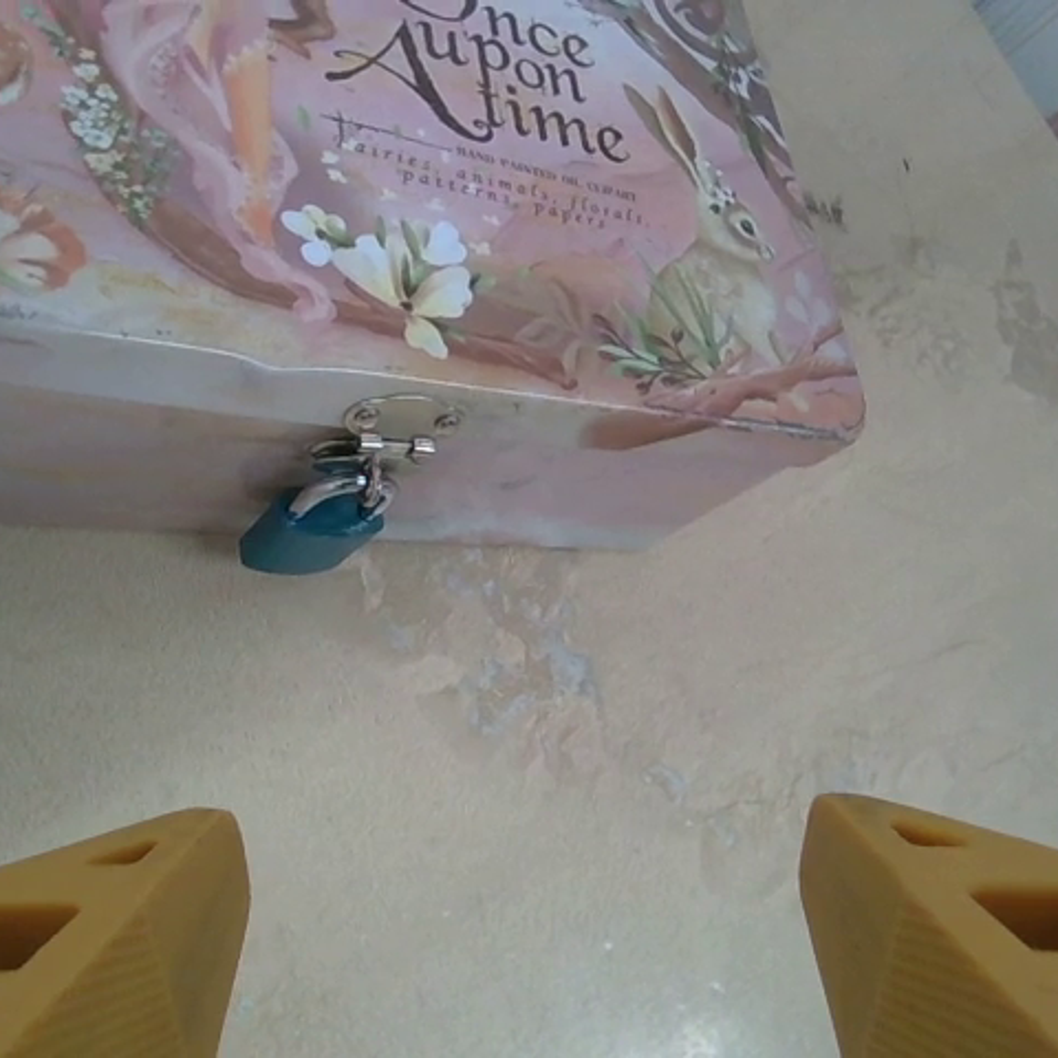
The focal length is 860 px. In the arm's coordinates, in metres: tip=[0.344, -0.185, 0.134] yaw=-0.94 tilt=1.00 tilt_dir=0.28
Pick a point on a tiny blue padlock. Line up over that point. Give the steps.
Tiny blue padlock: at (320, 523)
Spot straight below the gripper: (261, 889)
Gap right in the picture ≈ -0.005 m, after correcting for the viewing angle (in raw pixels, the point is right of the landing spot)
Gap up in the picture ≈ 0.071 m
Picture right, in the arm's axes = (cos(yaw), sin(yaw)) = (cos(-0.94), sin(-0.94)) = (0.590, -0.808)
Picture up, in the arm's axes = (-sin(yaw), cos(yaw)) = (0.808, 0.590)
Move = gap right × picture right + gap up × picture up = -0.005 × (0.590, -0.808) + 0.071 × (0.808, 0.590) = (0.054, 0.046) m
Goal = tip + move = (0.344, -0.185) + (0.054, 0.046) = (0.398, -0.139) m
Distance to move = √(0.054² + 0.046²) = 0.071 m
Lined up before moving (within 0.02 m)? 0.071 ≥ 0.02, so no
